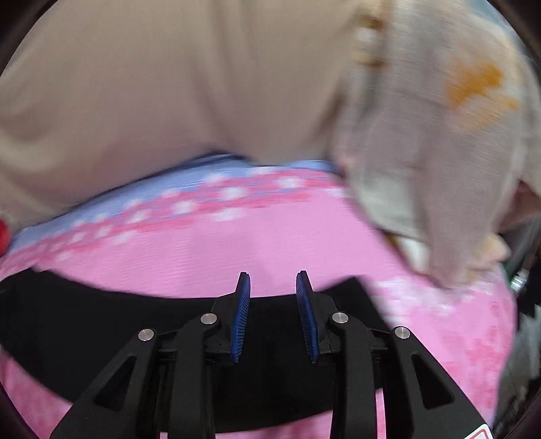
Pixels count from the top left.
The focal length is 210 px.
Distance of the surface at column 180, row 197 from the lens? Reply in plain English.
Its depth is about 376 mm.

The surface at column 125, row 144 and the surface at column 326, row 244: which is further from the camera? Reply in plain English.
That would be the surface at column 125, row 144.

In this picture, how far from the camera is the surface at column 378, row 233? Reply in plain English.
The depth is 279 mm.

farther from camera: the surface at column 418, row 224 than the surface at column 306, row 113? Write 1 for yes and 0 for no.
0

If I'm looking through this camera, how far away is the surface at column 283, row 242? Reply in plain English.
Roughly 276 mm from the viewpoint.

Distance, the surface at column 378, row 233 to the surface at column 125, row 144? Reply in plain English.
Approximately 502 mm.

Calculate the distance from the surface at column 306, row 113 to the surface at column 283, row 242. Reply in plain English.
Approximately 264 mm.

